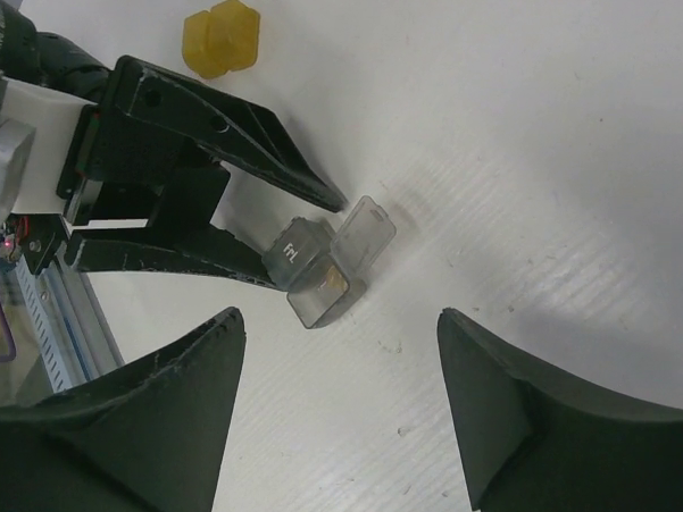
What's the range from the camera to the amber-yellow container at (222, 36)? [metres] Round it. 0.31
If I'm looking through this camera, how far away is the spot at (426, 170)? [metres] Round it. 0.24
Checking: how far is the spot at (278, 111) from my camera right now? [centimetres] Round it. 30
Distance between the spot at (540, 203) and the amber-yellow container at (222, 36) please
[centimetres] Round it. 24
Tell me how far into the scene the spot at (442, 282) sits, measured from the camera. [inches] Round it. 9
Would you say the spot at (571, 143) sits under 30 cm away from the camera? yes
